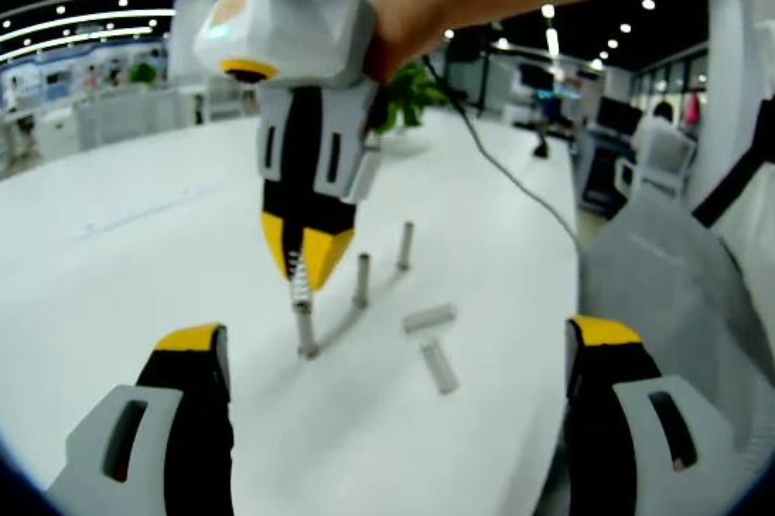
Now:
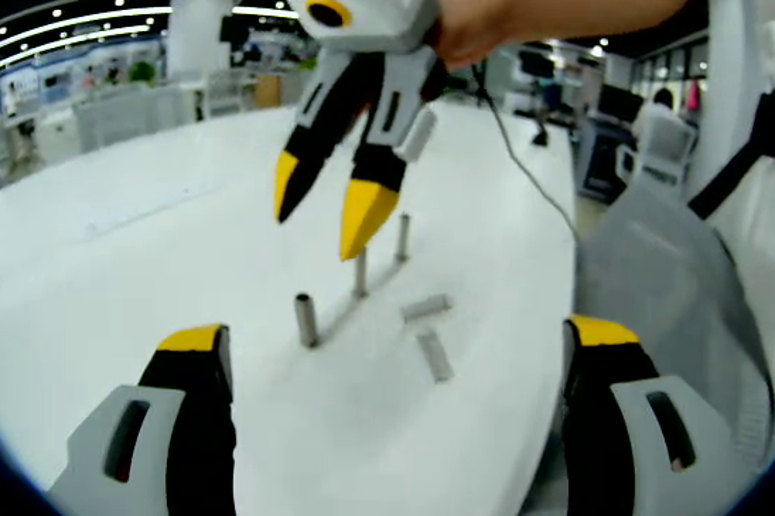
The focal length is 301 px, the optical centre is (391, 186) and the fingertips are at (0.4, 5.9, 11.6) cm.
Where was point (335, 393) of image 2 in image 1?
[337, 403]
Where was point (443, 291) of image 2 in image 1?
[446, 301]
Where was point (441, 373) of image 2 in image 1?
[446, 383]
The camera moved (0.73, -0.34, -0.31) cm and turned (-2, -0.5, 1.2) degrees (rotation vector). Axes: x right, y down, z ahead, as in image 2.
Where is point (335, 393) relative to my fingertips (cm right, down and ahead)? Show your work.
Match in image 1: (337, 403)
Lens distortion: too large to triangulate
Depth ≈ 18.2 cm
Right of the camera ≈ -4.1 cm
Down from the camera ≈ 15.4 cm
From the fingertips = (right, down, depth) - fingertips = (-4.1, 15.4, 18.2) - (0.4, 5.9, 11.6) = (-4.5, 9.5, 6.6) cm
Would closing now pinch that exact spot? no
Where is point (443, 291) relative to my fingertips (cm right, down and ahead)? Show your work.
Match in image 1: (446, 301)
Lens distortion: small
With the camera's turn undone = (446, 301) rotated by (2, 0.5, -1.2) degrees = (450, 288)
Disparity in x = 450 - 443 = 7 px, too small to triangulate
Depth ≈ 30.3 cm
Right of the camera ≈ 5.5 cm
Down from the camera ≈ 11.2 cm
From the fingertips = (right, down, depth) - fingertips = (5.5, 11.2, 30.3) - (0.4, 5.9, 11.6) = (5.1, 5.3, 18.7) cm
Would closing now pinch that exact spot? no
